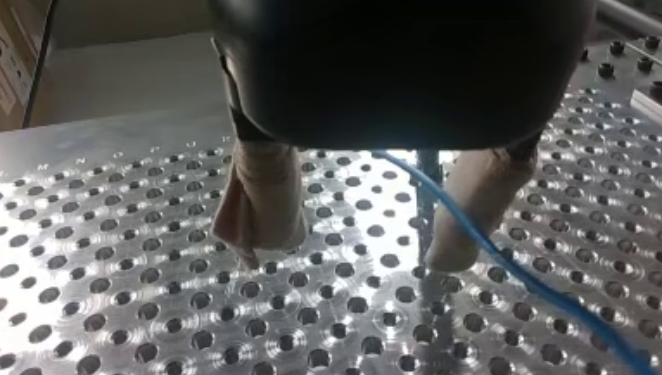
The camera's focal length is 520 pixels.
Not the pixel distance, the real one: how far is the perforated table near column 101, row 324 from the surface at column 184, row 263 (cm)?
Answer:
4.0 cm
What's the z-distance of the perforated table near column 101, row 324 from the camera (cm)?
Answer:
20.7 cm
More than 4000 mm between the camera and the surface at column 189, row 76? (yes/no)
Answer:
no
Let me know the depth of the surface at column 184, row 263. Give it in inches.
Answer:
9.1 in
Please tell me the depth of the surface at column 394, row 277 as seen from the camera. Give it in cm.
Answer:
21.6 cm
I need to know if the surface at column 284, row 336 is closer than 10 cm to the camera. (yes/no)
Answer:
no
